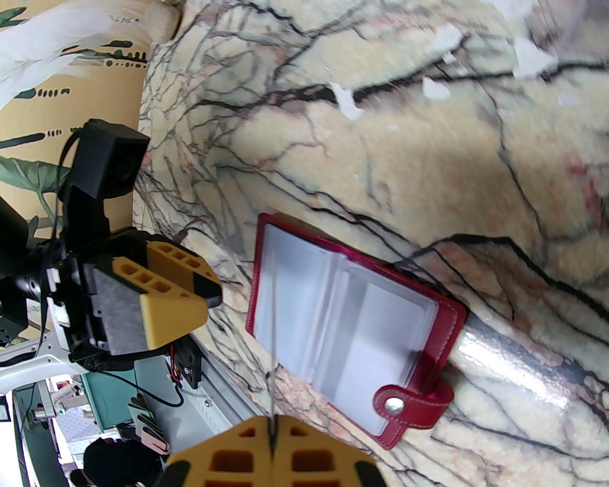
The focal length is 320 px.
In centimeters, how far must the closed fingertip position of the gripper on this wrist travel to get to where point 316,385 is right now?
11.6

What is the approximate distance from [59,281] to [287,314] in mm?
151

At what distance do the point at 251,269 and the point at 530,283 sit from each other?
0.677 ft

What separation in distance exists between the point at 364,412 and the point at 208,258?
217mm

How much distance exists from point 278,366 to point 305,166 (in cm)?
15.5

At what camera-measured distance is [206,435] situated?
392 millimetres

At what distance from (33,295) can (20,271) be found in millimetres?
22

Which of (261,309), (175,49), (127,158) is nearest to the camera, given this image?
(127,158)

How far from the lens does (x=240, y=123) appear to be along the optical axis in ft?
0.840

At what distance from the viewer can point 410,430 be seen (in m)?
0.148

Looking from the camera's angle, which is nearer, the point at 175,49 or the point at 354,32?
the point at 354,32

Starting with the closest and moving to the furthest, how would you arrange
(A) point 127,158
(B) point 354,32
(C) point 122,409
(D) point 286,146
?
1. (B) point 354,32
2. (A) point 127,158
3. (D) point 286,146
4. (C) point 122,409

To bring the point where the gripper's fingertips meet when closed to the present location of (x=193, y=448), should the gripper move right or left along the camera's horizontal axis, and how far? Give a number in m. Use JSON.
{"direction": "left", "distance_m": 0.022}

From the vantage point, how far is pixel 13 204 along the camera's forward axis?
0.474m

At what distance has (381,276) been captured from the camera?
0.155 meters

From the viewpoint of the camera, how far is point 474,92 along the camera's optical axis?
0.109 m

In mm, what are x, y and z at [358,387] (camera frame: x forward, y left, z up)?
(167, -49, -82)

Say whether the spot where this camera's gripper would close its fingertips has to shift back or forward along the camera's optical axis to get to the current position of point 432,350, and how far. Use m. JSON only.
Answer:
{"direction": "forward", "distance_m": 0.042}

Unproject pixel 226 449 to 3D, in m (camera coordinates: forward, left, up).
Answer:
(0.066, 0.012, -0.050)

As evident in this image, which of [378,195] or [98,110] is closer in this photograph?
[378,195]

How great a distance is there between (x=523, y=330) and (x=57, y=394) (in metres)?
1.527

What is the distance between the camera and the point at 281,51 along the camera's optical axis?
0.678 ft

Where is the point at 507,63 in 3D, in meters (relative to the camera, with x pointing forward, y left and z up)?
(0.091, -0.103, 0.081)

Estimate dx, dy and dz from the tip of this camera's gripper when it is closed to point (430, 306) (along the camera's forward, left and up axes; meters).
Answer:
(0.044, -0.070, 0.021)

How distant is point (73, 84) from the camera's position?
473 millimetres

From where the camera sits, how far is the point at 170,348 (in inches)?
16.27

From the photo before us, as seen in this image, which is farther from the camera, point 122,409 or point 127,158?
point 122,409
